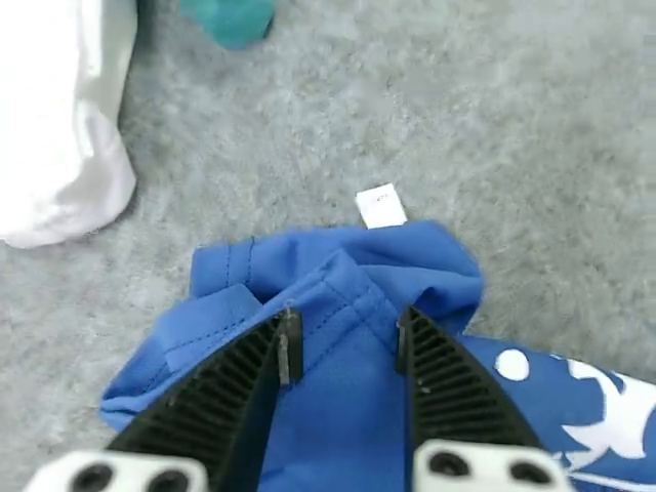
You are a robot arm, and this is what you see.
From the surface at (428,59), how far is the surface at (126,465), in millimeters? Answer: ~152 millimeters.
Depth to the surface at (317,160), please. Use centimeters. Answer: ~16.6 centimeters.
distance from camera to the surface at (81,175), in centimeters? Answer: ~13.7 centimeters.
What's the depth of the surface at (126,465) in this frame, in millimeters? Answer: ~73 millimeters.
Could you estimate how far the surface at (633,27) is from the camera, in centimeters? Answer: ~17.1 centimeters.
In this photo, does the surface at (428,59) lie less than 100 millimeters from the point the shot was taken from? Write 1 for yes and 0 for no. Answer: 0
